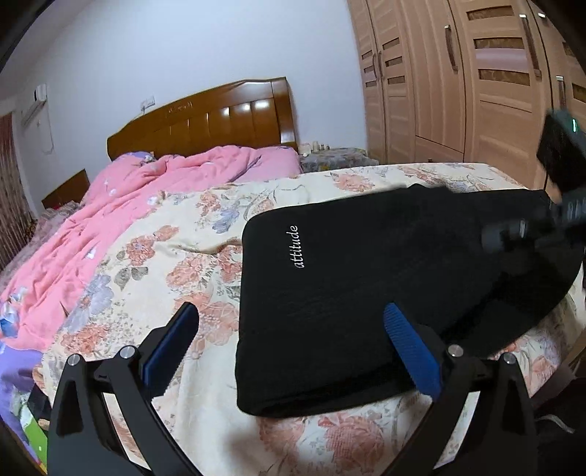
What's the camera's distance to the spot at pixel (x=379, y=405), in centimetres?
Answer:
12.2 cm
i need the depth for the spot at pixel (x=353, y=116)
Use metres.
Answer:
1.544 m
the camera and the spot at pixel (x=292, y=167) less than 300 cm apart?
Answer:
yes
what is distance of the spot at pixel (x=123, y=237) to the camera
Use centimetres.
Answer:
37.4 cm
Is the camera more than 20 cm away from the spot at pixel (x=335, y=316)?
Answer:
no
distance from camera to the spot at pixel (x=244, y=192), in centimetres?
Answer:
48.1 cm
